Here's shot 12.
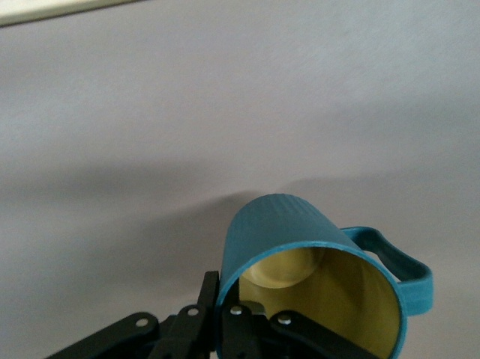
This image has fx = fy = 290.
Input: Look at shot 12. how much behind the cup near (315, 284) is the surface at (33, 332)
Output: 0.097 m
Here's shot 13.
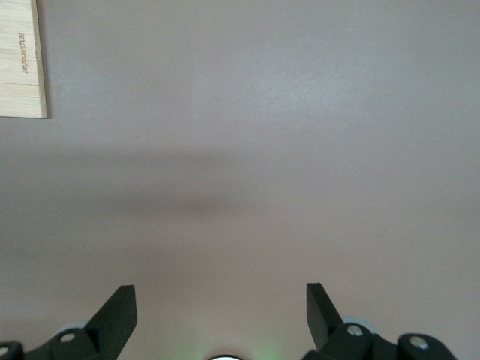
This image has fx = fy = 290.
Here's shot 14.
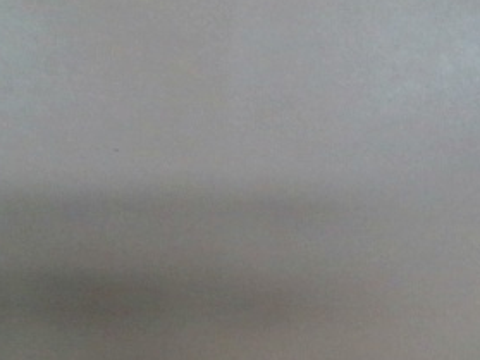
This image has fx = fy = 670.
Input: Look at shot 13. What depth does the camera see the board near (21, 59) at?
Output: 0.547 m
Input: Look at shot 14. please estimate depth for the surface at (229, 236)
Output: 0.655 m
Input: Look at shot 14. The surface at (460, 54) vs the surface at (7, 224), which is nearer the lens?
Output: The surface at (460, 54)
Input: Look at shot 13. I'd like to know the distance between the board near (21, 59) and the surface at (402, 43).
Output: 0.723 m
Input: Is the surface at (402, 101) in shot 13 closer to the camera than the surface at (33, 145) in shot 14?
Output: Yes
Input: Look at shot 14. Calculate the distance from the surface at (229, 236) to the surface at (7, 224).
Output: 0.225 m
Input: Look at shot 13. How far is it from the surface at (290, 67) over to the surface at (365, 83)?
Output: 0.149 m
